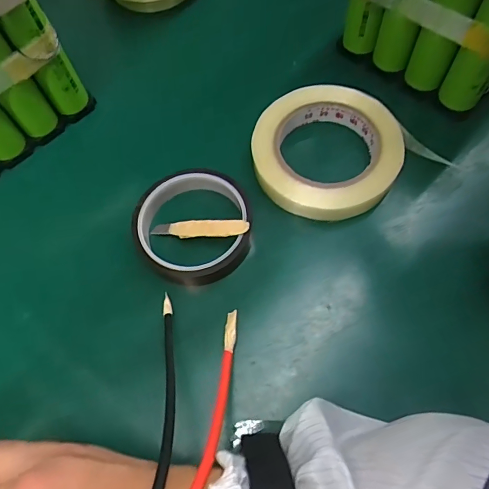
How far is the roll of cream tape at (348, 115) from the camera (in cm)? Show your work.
Opposite edges: (250, 152), (404, 152)
Real span across the line of sight ≈ 12.4 cm
Span in pixels = 404 - 250 = 154 px
Focal length ≈ 420 px
Distance = focal length × real span / span in pixels = 420 × 12.4 / 154 = 33.8 cm
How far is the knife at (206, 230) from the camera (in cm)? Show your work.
Opposite edges: (151, 230), (249, 227)
Real span across the line of sight ≈ 7.5 cm
Span in pixels = √((249 - 151)² + (230 - 227)²) = 98 px
Distance = focal length × real span / span in pixels = 420 × 7.5 / 98 = 32.1 cm
